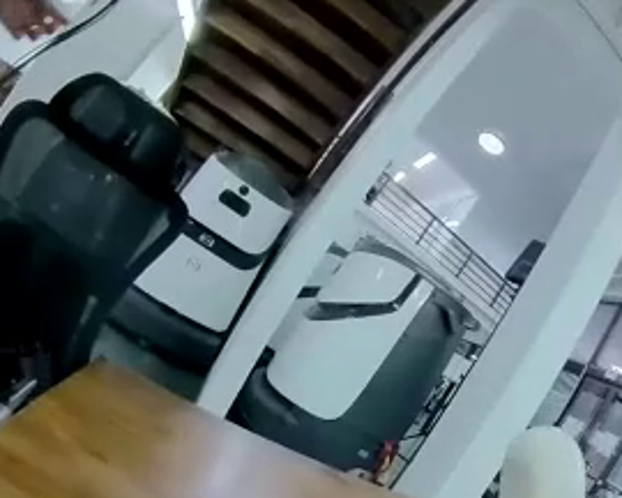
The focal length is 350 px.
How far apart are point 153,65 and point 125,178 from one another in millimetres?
2695

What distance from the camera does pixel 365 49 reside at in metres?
2.20

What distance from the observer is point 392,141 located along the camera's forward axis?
1.29m

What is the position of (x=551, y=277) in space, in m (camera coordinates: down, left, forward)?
(0.073, -0.949, 1.180)

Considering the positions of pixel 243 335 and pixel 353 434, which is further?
pixel 353 434

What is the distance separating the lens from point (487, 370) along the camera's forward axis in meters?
1.17

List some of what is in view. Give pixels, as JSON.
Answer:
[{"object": "soap", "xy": [542, 478]}, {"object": "black office chair", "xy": [47, 257]}]

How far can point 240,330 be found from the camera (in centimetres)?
118.6

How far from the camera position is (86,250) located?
32.07 inches

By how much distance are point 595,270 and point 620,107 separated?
1071 millimetres

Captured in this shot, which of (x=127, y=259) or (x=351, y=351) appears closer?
(x=127, y=259)

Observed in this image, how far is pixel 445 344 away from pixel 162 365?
4.622ft

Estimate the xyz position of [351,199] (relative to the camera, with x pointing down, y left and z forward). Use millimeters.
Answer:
(-178, -138, 1261)

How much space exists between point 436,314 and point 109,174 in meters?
1.30

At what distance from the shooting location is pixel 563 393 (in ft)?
18.72

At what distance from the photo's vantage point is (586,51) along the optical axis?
1343mm

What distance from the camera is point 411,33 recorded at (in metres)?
2.01

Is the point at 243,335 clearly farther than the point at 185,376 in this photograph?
No
